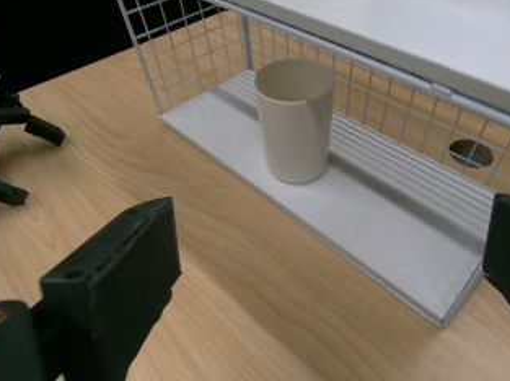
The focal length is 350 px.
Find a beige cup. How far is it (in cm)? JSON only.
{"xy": [295, 118], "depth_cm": 28.9}
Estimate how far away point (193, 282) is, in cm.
30.6
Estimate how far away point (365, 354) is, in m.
0.266
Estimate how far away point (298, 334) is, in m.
0.276
